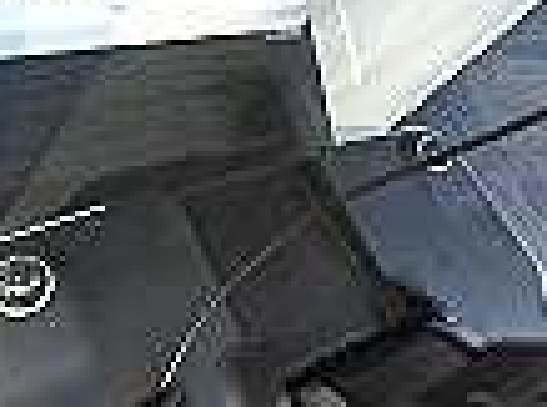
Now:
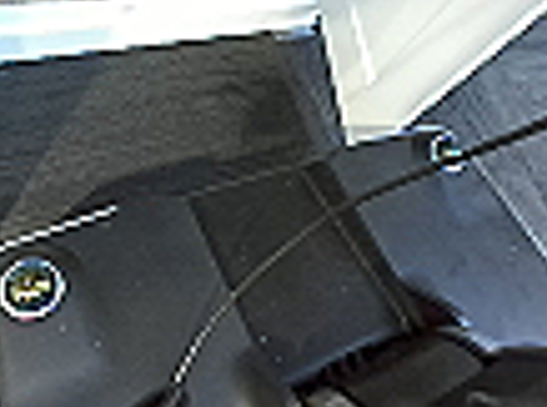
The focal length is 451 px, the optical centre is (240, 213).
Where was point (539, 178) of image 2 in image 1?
[523, 178]
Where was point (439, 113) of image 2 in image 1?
[424, 113]
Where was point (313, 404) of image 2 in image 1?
[303, 399]
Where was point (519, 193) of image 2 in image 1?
[504, 193]
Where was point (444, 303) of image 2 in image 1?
[429, 299]
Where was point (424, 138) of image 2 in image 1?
[409, 138]
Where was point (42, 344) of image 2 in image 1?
[32, 339]
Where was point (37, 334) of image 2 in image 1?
[26, 329]
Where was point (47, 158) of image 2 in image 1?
[37, 156]
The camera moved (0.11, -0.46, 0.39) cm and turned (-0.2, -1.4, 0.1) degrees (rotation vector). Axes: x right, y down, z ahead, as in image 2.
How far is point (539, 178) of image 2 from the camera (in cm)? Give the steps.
Same point in image 1: (523, 178)
Lens distortion: small
Corrected for the turn = (523, 178) rotated by (0.2, 1.4, -0.1) degrees = (539, 175)
Disparity in y = 175 - 178 = -3 px, too small to triangulate
Estimated depth ≈ 108.9 cm
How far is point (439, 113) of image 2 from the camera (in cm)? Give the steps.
Same point in image 1: (424, 113)
Lens distortion: small
Corrected for the turn = (424, 113) rotated by (0.2, 1.4, -0.1) degrees = (437, 110)
Disparity in y = 110 - 113 = -3 px, too small to triangulate
Estimated depth ≈ 107.3 cm
